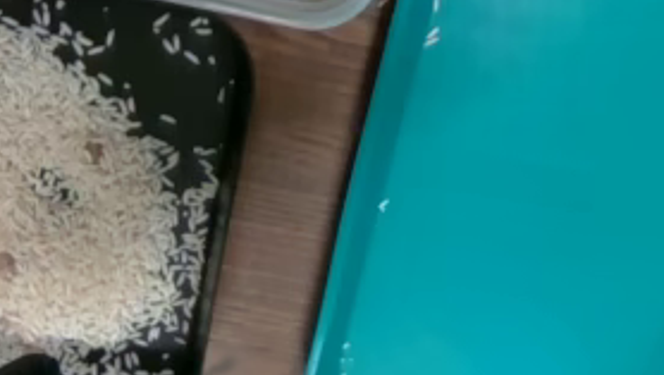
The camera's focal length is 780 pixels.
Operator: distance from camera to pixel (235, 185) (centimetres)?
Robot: Approximately 33.5 cm
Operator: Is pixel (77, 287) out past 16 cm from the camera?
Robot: Yes
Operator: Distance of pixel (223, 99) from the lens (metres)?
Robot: Approximately 0.323 m
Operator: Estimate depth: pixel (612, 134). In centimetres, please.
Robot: Approximately 32.9 cm
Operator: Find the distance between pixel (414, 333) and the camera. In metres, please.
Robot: Approximately 0.359 m
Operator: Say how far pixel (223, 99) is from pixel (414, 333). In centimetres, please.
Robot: Approximately 13.6 cm
